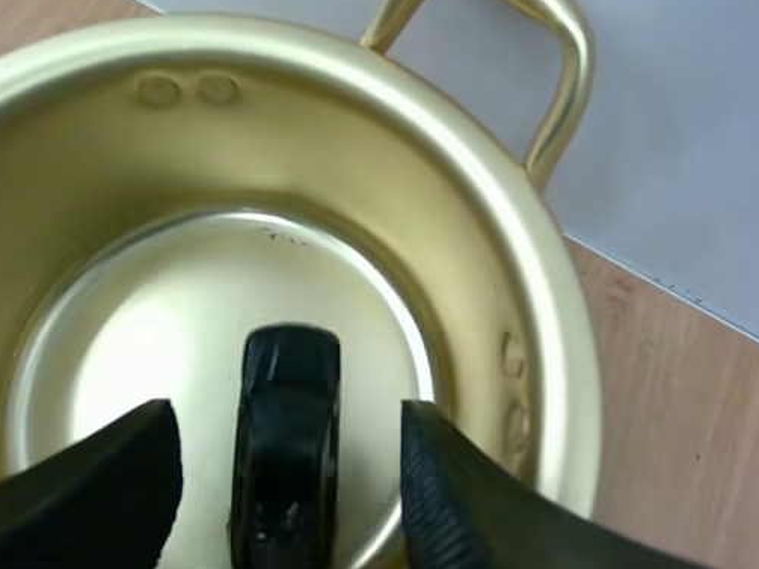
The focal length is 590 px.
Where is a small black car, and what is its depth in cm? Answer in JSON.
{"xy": [285, 455], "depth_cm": 13.8}
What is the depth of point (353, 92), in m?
0.13
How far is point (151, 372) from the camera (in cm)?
17.4
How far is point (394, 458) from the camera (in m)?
0.17
